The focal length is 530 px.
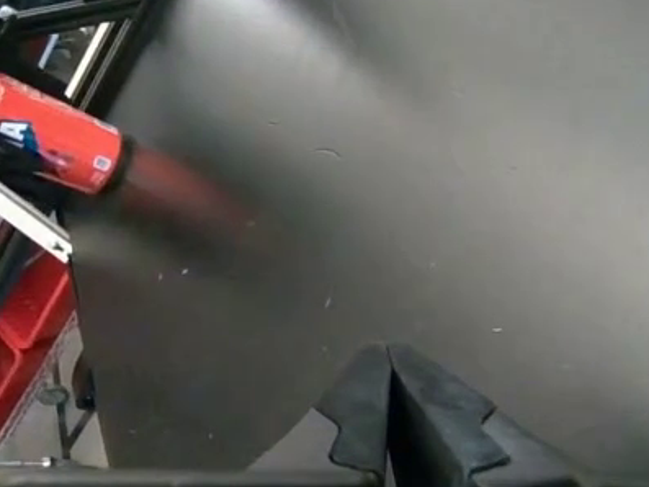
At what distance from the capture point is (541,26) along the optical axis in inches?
8.39

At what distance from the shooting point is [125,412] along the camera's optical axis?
1.136 feet

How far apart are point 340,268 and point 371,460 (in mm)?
191

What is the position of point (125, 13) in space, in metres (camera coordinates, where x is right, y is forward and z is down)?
(-0.200, 0.541, -0.230)

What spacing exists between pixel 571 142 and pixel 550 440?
0.102 m

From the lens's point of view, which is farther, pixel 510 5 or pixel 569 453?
pixel 510 5

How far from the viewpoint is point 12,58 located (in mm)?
460

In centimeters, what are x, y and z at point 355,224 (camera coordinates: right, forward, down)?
(1.5, 25.1, -0.9)

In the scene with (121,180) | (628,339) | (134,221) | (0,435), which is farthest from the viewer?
(0,435)

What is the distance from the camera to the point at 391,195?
0.241 meters

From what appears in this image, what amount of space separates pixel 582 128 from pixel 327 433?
0.166m

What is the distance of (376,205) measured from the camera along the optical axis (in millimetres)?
246

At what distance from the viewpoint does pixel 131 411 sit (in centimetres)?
34.0

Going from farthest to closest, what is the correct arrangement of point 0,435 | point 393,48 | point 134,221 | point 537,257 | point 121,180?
point 0,435 → point 121,180 → point 134,221 → point 393,48 → point 537,257

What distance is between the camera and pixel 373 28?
29.0 centimetres

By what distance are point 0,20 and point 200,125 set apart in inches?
7.89

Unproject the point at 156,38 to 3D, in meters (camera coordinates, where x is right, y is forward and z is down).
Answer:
(-0.167, 0.535, -0.203)

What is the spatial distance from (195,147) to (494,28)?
0.775ft

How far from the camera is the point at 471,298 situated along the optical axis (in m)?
0.196

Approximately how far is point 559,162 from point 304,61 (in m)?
0.188

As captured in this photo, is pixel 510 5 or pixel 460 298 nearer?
pixel 460 298

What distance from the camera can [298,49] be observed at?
337 mm

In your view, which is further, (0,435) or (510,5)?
(0,435)
